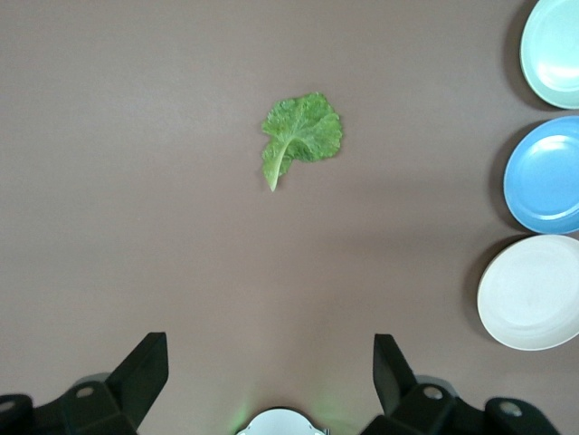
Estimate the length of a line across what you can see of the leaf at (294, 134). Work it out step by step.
True size ≈ 13.6 cm
Edges: (262, 153), (333, 112)
Apparent size = √((333 − 262)² + (153 − 112)²) = 82 px
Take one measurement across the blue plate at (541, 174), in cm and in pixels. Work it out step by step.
True size ≈ 18.2 cm
Edges: (541, 125), (541, 232)
Apparent size = 232 − 125 = 107 px
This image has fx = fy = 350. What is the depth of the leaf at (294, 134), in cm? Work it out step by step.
Distance = focal length × true size / apparent size = 350 × 13.6 / 82 = 58.0 cm
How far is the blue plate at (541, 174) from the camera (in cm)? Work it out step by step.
Distance = focal length × true size / apparent size = 350 × 18.2 / 107 = 59.5 cm
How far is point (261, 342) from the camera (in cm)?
68.0
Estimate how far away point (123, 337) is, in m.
0.680
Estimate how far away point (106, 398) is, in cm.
10.3
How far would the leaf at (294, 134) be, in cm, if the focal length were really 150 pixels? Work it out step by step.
Distance = focal length × true size / apparent size = 150 × 13.6 / 82 = 24.9 cm
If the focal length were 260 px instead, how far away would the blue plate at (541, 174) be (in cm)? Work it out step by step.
Distance = focal length × true size / apparent size = 260 × 18.2 / 107 = 44.2 cm
